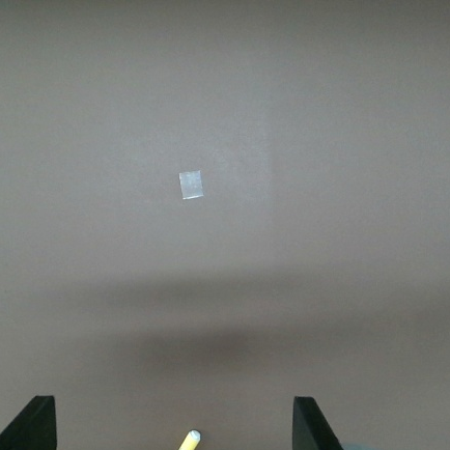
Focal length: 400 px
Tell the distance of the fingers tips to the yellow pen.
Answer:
353mm.
